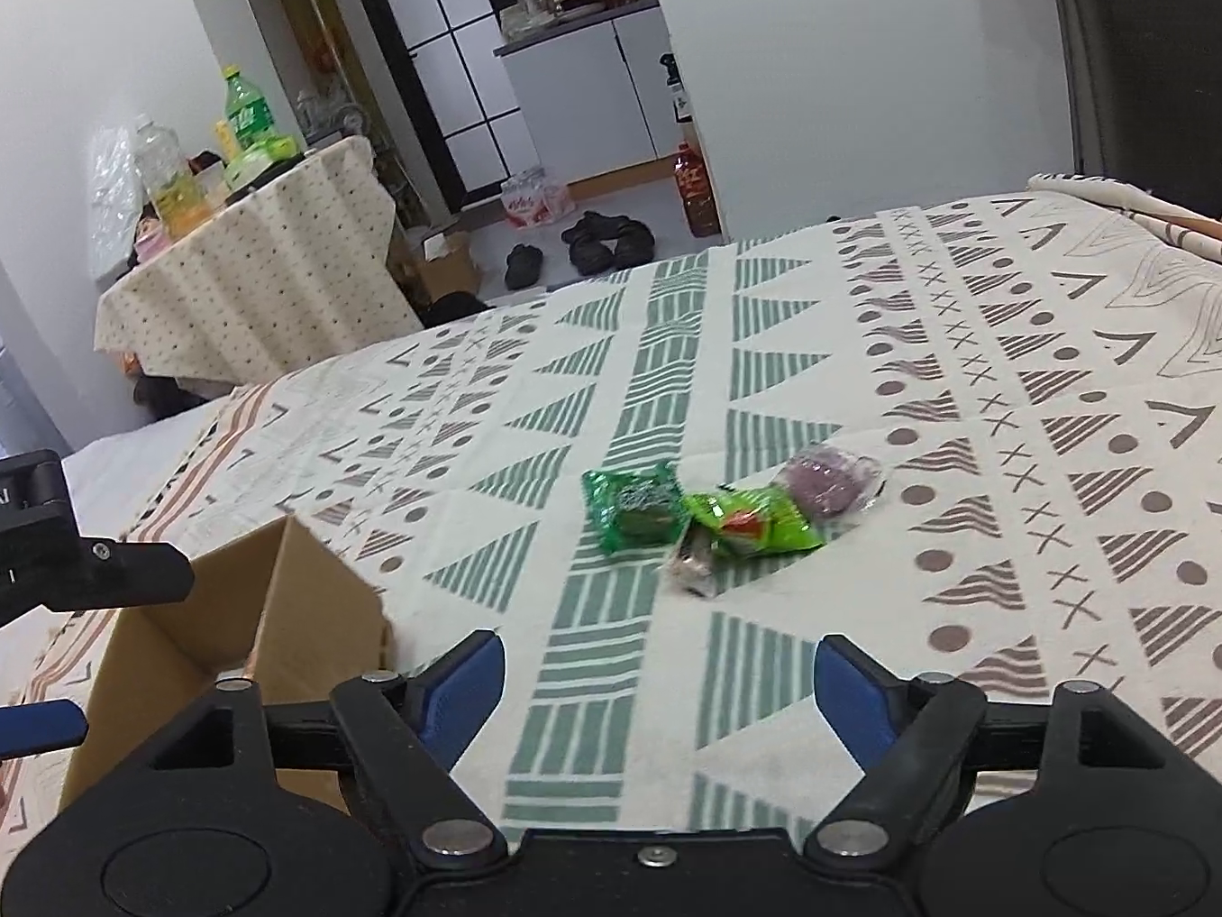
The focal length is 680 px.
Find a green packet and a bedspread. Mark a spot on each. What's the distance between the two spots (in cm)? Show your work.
Green packet: at (635, 511), depth ~ 33.6 cm
Bedspread: at (1116, 430), depth ~ 29.6 cm
Offset across the image ~ 25.8 cm
Depth offset = 33.6 - 29.6 = 4.0 cm
Distance = sqrt(offset across the image**2 + depth offset**2) = sqrt(25.8**2 + 4.0**2) = 26.1 cm
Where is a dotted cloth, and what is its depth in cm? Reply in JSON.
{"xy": [285, 284], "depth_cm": 89.5}
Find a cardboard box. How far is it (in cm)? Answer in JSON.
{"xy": [275, 605], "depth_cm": 24.6}
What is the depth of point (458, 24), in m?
2.573
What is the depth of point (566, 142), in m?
2.522
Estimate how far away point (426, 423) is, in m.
0.573
